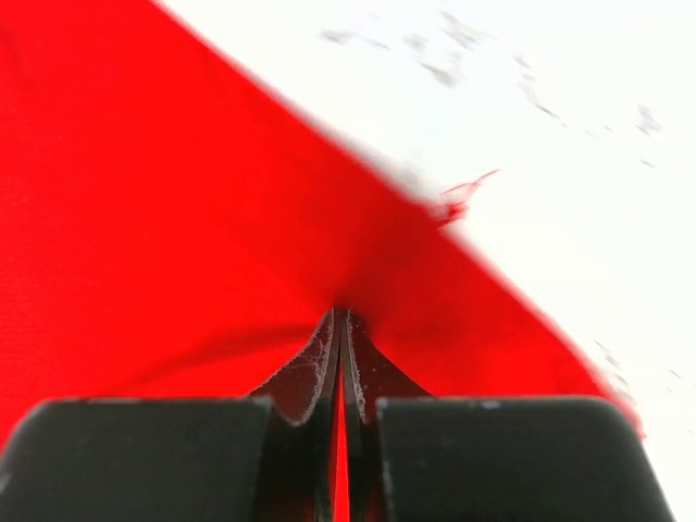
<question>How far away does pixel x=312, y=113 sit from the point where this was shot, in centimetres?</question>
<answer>13.3</answer>
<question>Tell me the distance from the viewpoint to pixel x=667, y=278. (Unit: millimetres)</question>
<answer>122</answer>
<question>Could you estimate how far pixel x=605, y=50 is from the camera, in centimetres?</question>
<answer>10.8</answer>
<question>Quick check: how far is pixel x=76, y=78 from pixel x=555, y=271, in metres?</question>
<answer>0.170</answer>
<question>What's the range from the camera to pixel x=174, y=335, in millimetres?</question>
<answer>166</answer>
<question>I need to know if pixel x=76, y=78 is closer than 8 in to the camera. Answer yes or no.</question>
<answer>yes</answer>
